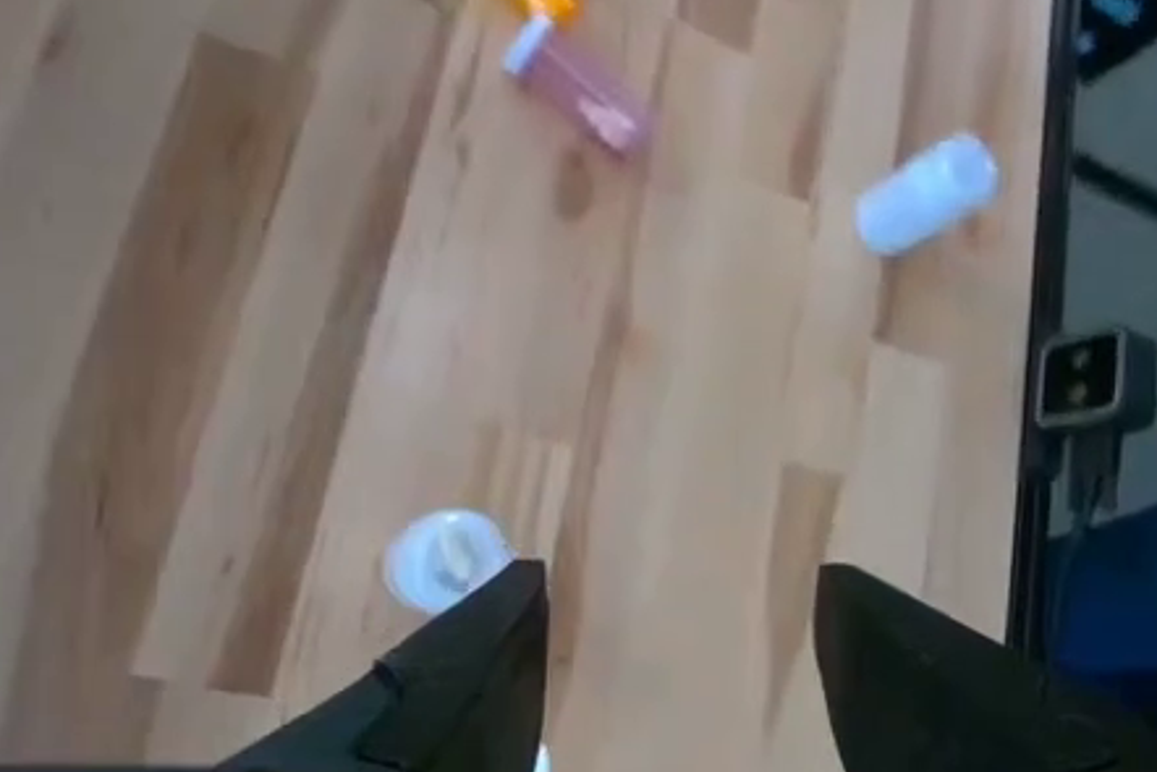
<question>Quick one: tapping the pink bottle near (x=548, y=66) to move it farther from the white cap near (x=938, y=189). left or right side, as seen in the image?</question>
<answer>right</answer>
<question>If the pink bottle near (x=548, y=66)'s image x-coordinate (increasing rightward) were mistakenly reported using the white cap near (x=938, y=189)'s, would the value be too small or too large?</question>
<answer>too large</answer>
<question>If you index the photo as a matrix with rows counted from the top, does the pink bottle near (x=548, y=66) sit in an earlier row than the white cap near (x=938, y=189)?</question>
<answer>yes</answer>
